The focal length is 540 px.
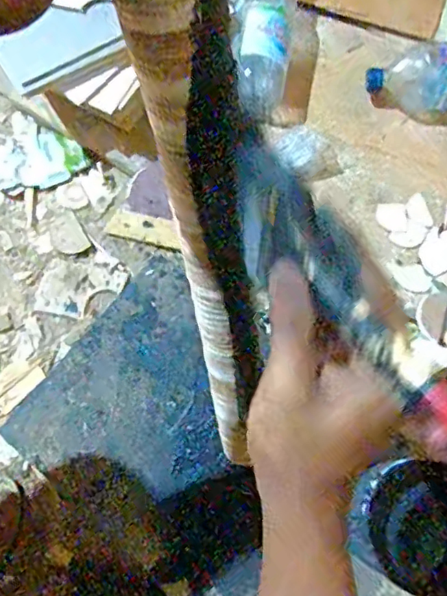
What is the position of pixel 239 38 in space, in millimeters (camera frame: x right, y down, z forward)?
(20, -338, 708)

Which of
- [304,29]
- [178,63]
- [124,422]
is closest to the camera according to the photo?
[178,63]

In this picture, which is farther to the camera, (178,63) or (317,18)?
(317,18)

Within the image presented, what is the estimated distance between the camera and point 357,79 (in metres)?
0.79

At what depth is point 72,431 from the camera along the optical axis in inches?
24.35

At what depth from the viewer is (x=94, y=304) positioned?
67.6cm

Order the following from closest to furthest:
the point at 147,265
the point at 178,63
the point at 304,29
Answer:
the point at 178,63 < the point at 147,265 < the point at 304,29

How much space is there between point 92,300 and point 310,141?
352mm

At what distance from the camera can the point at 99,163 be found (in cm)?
73.6

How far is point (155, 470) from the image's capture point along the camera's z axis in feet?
1.93

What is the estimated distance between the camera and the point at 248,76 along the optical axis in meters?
0.70

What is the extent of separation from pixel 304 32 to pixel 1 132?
0.47m

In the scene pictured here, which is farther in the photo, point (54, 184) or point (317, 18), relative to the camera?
point (317, 18)

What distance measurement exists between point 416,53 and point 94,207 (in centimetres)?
47.1

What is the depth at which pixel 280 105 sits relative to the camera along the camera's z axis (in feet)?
2.45

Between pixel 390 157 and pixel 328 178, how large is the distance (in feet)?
0.33

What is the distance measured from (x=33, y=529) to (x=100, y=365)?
189 millimetres

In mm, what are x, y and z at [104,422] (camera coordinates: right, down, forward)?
(-138, 143, 621)

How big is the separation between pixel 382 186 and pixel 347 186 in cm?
4.7

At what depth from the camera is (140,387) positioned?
2.078 feet

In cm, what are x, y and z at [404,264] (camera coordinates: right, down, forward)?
(22.3, -4.1, 68.1)

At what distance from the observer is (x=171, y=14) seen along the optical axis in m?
0.23

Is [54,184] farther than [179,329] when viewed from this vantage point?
Yes
